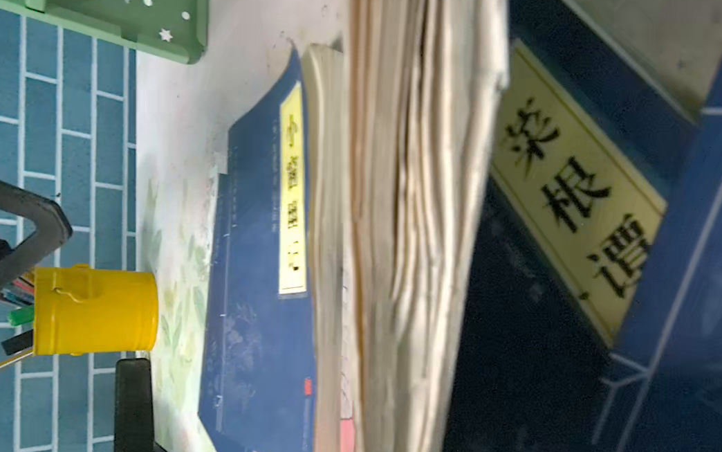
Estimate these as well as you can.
Measured from the camera, the surface at [708, 97] is 96 mm away.
From where the picture was taken, the surface at [504, 448] is about 133 mm away.
The surface at [639, 186] is at a depth of 110 mm.
The surface at [225, 260] lies at roughly 331 mm from the camera.
The straight-line distance between the surface at [97, 213] and the surface at [504, 448] is 712 mm.
From where the picture was taken, the surface at [97, 213] is about 702 mm away.
Seen from the camera, the surface at [281, 82] lies at a depth of 259 mm.
